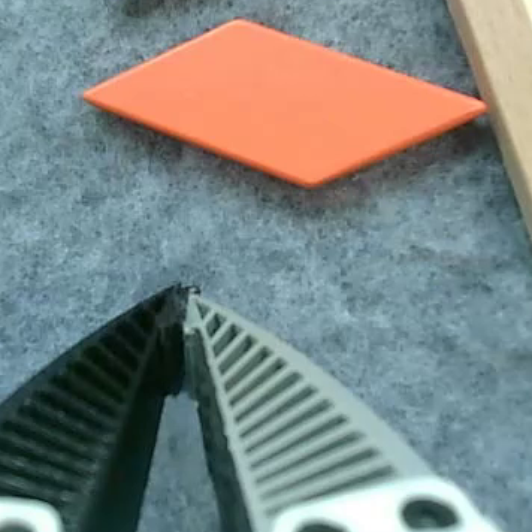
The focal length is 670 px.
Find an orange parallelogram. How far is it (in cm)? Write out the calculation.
Pixel: (254, 94)
Edges: (260, 170), (305, 41)
Size in the image = sqrt((305 - 260)^2 + (170 - 41)^2) = 137 px
Physical size ≈ 2.5 cm
Distance = focal length * physical size / size in the image = 670 * 2.5 / 137 = 12.2 cm
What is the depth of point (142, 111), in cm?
12.8
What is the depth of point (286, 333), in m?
0.13
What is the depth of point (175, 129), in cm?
12.7
